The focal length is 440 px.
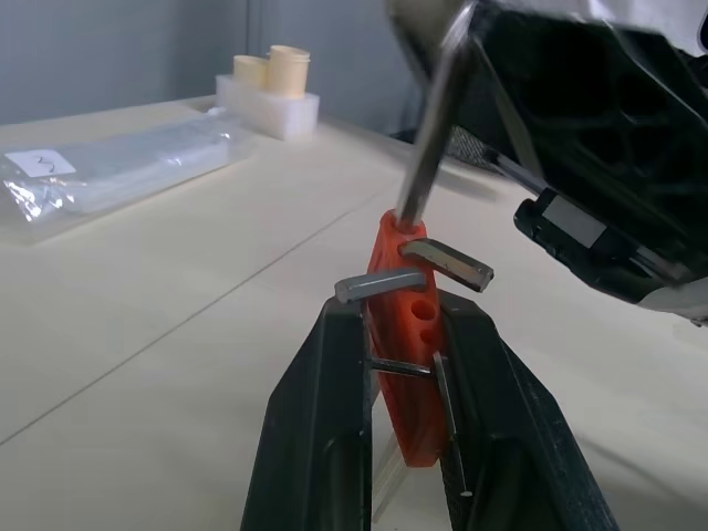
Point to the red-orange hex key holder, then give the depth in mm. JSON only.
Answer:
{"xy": [402, 332], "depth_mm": 80}

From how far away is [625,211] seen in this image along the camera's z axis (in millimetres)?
76

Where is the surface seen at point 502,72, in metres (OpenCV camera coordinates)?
(0.022, -0.030, 0.065)

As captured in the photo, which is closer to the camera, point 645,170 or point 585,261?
point 645,170

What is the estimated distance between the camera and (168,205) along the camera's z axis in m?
0.408

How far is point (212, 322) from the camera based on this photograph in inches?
11.24

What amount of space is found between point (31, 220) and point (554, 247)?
1.214ft

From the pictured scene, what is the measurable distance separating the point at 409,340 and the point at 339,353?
0.015 metres

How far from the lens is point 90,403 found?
0.220 meters

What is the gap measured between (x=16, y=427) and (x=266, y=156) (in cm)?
41.4

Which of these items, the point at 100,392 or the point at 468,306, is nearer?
the point at 468,306

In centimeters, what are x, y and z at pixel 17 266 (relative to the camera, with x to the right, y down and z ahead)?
(-23.8, -0.3, 30.0)

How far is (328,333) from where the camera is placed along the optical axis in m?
0.073

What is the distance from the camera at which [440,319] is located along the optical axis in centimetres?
8.0

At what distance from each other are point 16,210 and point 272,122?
1.140 ft

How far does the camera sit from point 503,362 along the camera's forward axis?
70mm

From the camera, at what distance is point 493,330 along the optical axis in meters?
0.076

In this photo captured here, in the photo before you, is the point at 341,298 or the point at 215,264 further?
the point at 215,264
